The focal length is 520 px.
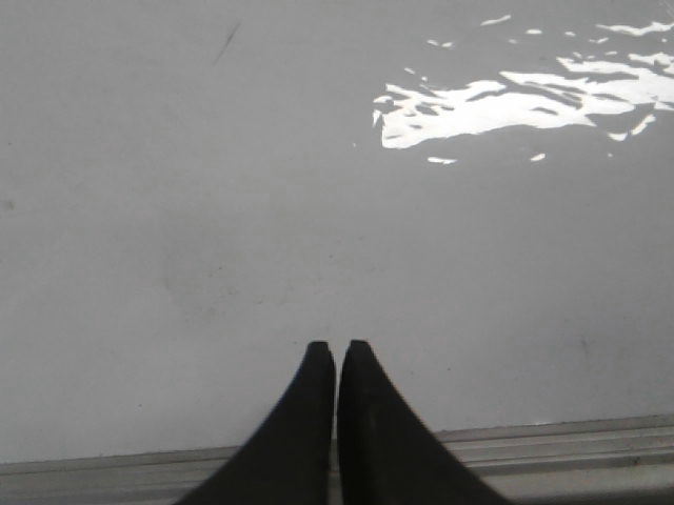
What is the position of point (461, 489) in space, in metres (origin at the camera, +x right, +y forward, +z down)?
(0.015, 0.065, 0.032)

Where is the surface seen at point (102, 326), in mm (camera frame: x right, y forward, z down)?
(-75, 168, 30)

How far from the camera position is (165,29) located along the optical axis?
0.188 meters

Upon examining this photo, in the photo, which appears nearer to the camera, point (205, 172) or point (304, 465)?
point (304, 465)

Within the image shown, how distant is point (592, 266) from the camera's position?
15.8 cm

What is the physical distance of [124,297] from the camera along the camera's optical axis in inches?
6.66

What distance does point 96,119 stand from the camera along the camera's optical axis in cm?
18.3

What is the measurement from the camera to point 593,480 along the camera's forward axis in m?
0.142

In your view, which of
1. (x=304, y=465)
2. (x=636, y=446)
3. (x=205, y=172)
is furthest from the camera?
(x=205, y=172)

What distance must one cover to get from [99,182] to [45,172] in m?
0.020

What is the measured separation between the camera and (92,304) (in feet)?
0.556

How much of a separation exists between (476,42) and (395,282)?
0.280 feet

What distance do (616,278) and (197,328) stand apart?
12.9cm

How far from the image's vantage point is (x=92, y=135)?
0.182m

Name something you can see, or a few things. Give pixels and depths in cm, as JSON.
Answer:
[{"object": "bare whiteboard", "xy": [159, 263], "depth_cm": 17.1}]

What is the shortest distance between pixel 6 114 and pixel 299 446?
0.175m

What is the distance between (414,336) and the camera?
159 millimetres

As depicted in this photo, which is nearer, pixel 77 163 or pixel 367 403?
pixel 367 403
